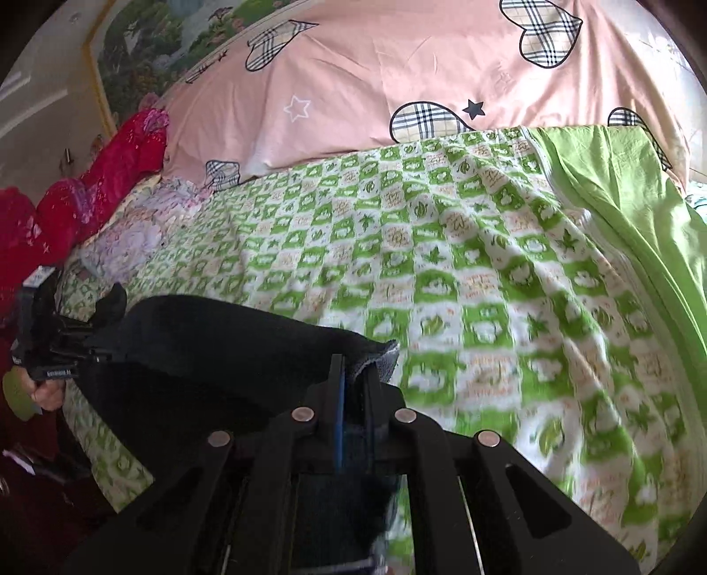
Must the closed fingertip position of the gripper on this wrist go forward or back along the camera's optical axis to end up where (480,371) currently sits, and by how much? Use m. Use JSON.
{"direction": "forward", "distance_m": 0.029}

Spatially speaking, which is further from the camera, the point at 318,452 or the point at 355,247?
the point at 355,247

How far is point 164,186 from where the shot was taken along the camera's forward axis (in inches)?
27.97

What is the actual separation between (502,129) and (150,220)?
893mm

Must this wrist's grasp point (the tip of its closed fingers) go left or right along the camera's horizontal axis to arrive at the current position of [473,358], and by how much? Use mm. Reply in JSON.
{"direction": "right", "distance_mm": 83}

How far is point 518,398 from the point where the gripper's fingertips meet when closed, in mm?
105

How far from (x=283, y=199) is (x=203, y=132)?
0.388m

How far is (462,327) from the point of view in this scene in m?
0.194

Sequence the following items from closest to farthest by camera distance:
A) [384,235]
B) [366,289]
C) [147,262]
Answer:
[366,289], [384,235], [147,262]

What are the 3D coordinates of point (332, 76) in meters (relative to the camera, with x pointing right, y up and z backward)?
(-0.037, 0.435, -0.424)

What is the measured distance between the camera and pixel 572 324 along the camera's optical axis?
0.151 m

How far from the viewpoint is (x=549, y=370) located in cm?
13.9

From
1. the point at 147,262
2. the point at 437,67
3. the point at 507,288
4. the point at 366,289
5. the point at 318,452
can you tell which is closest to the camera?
the point at 318,452

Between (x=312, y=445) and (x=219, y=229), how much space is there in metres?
0.563

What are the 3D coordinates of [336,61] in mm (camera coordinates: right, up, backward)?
(-28, 465, -404)

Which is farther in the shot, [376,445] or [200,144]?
[200,144]

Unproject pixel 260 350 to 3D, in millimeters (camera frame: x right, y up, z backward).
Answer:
(-61, -40, -173)

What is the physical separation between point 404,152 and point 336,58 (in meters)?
0.258

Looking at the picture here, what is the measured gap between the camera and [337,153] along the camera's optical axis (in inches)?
20.97

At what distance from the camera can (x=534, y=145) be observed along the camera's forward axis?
323 millimetres

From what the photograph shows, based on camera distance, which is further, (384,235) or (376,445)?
(384,235)

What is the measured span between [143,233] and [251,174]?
1.157ft

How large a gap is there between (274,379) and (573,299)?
0.226 meters

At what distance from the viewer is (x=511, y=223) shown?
26.0 centimetres

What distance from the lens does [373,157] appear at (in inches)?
18.48

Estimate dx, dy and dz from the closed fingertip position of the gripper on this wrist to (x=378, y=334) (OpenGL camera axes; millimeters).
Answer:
(21, 2, -87)

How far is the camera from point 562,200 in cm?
26.0
